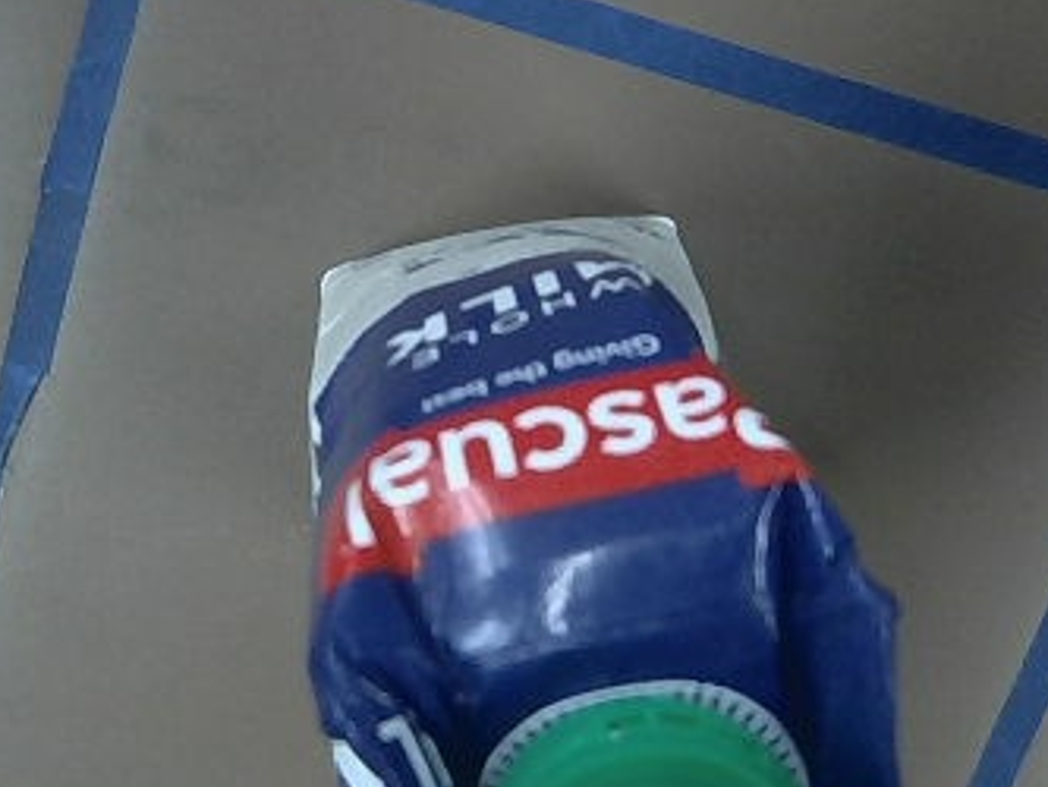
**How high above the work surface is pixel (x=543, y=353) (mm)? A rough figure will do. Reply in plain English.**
Its height is 146mm.

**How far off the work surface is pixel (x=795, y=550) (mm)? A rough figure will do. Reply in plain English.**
It's 169mm up.

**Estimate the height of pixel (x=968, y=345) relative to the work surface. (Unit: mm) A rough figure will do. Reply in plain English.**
It's 0mm up.

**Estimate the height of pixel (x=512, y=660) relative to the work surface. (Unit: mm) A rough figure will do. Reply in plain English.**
Its height is 174mm.

